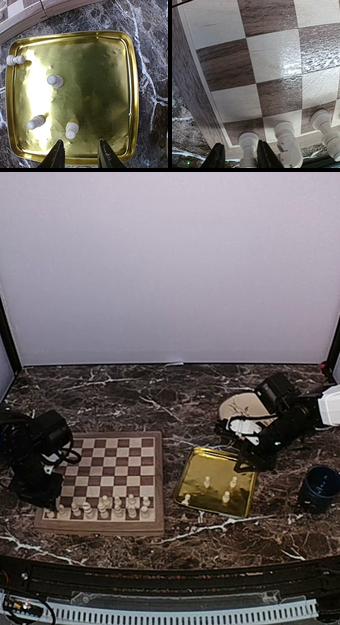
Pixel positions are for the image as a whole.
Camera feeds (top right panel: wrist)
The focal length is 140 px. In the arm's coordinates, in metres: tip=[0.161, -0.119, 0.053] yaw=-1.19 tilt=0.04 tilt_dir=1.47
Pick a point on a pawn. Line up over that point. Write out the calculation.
Pawn: at (248, 147)
Going straight down, the gripper lands at: (241, 148)
Error right in the image ≈ 0.006 m
Error up in the image ≈ -0.004 m
Image right, in the arm's axes = (cos(yaw), sin(yaw)) = (cos(-1.19), sin(-1.19)) = (0.372, -0.928)
Image up, in the arm's axes = (-sin(yaw), cos(yaw)) = (0.928, 0.372)
Move = error right × image right + error up × image up = 0.006 × (0.372, -0.928) + (-0.004) × (0.928, 0.372) = (-0.001, -0.007) m
Goal = tip + move = (0.161, -0.119) + (-0.001, -0.007) = (0.160, -0.126) m
Length of the move = √((-0.001)² + (-0.007)²) = 0.007 m
Already lined up (within 0.02 m)? 0.007 < 0.02, so yes
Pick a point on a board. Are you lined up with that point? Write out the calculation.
Board: at (271, 56)
Going straight down, the gripper lands at: (241, 148)
Error right in the image ≈ 0.018 m
Error up in the image ≈ 0.061 m
Image right, in the arm's axes = (cos(yaw), sin(yaw)) = (cos(-1.19), sin(-1.19)) = (0.372, -0.928)
Image up, in the arm's axes = (-sin(yaw), cos(yaw)) = (0.928, 0.372)
Move = error right × image right + error up × image up = 0.018 × (0.372, -0.928) + 0.061 × (0.928, 0.372) = (0.063, 0.006) m
Goal = tip + move = (0.161, -0.119) + (0.063, 0.006) = (0.224, -0.113) m
Length of the move = √(0.063² + 0.006²) = 0.063 m
Lined up (within 0.02 m)? 0.063 ≥ 0.02, so no
